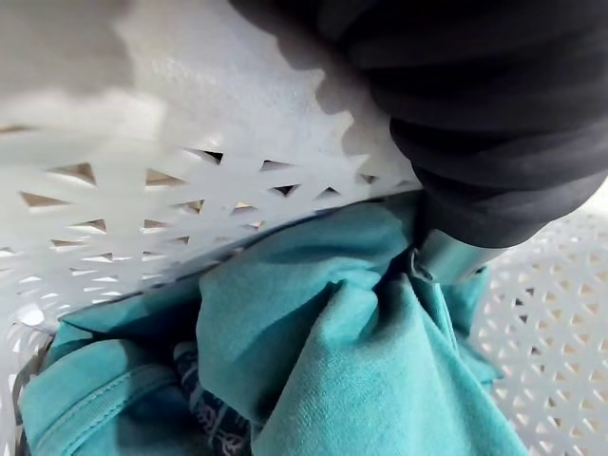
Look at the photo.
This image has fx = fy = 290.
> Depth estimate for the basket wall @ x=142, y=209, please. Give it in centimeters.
7.4 centimeters
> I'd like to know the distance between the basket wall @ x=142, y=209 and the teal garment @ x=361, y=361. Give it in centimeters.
6.8 centimeters
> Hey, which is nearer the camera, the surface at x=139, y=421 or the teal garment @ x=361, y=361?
the teal garment @ x=361, y=361
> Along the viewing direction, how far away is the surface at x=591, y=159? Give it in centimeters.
5.6 centimeters
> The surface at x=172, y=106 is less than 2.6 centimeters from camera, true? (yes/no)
no
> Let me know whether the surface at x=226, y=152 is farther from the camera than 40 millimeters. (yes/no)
yes
